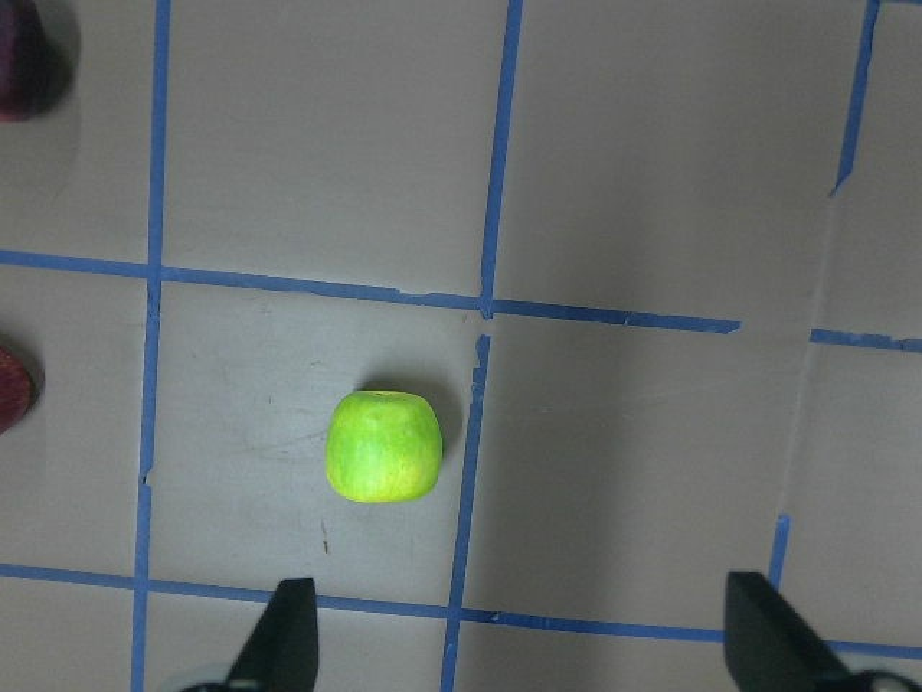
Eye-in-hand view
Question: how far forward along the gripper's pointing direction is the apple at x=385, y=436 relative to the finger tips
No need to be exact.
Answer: 27 centimeters

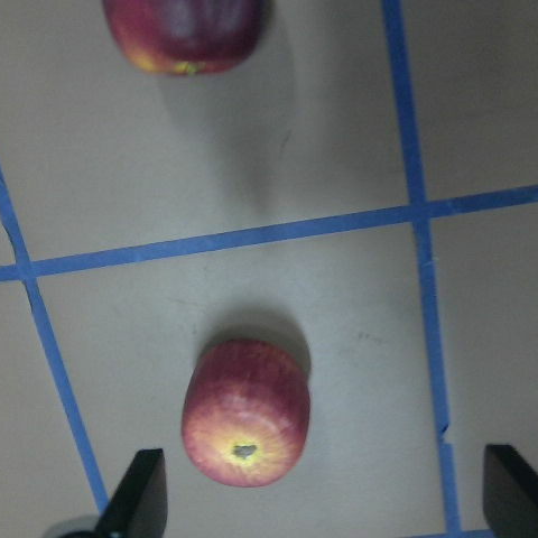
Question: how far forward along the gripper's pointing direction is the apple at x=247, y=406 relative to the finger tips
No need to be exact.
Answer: 11 centimeters

